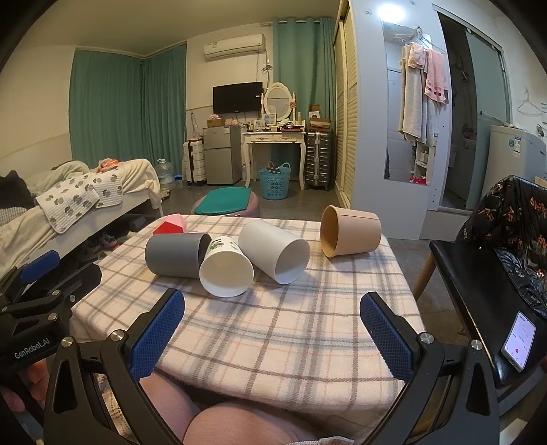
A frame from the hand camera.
**Question:** To stack the printed white cup at [226, 269] on top of the tan cup at [351, 231], which way across the picture must the printed white cup at [226, 269] be moved, right or left?
**Answer:** right

**Question:** A curtain drawn sideways across the camera's view hides the printed white cup at [226, 269] sooner than the tan cup at [351, 231]. Was it drawn from the left or right?
**Answer:** left

